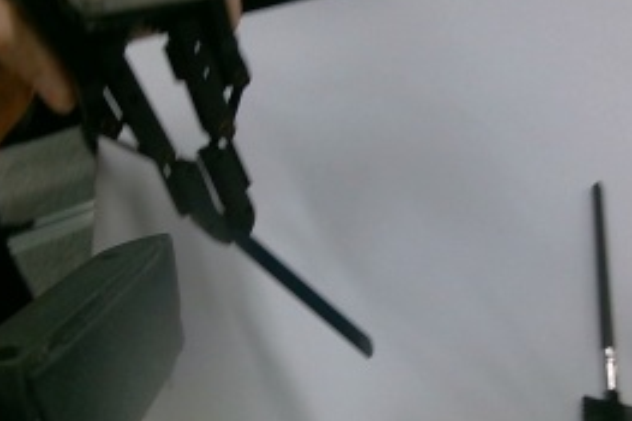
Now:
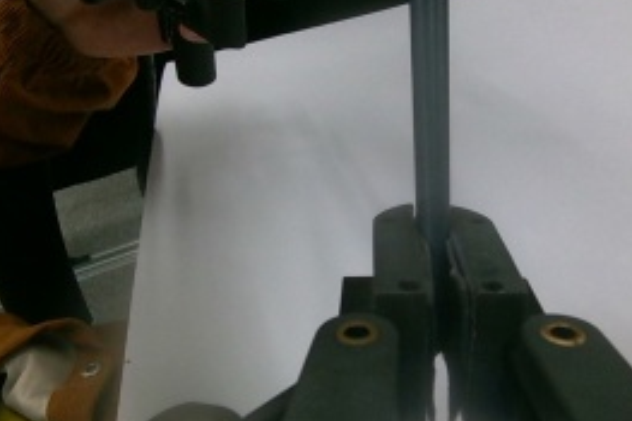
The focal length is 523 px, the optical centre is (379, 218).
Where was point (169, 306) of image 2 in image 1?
hidden
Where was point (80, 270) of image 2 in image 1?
[20, 238]
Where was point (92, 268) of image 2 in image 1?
[35, 235]
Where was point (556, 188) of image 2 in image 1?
[495, 214]
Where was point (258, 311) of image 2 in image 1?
[212, 344]
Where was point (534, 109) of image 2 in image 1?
[478, 123]
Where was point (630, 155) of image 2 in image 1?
[564, 179]
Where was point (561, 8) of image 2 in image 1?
[509, 2]
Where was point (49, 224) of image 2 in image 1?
out of view
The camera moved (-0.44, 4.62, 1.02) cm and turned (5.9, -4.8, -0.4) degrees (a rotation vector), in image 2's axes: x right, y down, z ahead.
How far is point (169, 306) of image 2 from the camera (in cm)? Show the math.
Same point in image 1: hidden, so can't triangulate
Depth by eye ~ 26.9 cm
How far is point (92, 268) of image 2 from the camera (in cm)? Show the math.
Same point in image 1: (35, 235)
Lens distortion: small
Without the rotation = (35, 235) rotated by (-5.9, 4.8, 0.4) degrees = (92, 285)
Disparity in y = 285 - 268 = 17 px
Pixels from centre = 285 - 218 = 67 px
Depth = (focal length * move down - pixels from centre * move ahead) / disparity = (523 * 4.62 - 67 * 1.02) / 17 = (2416.26 - 68.34) / 17 = 2347.92 / 17 = 138.1 cm
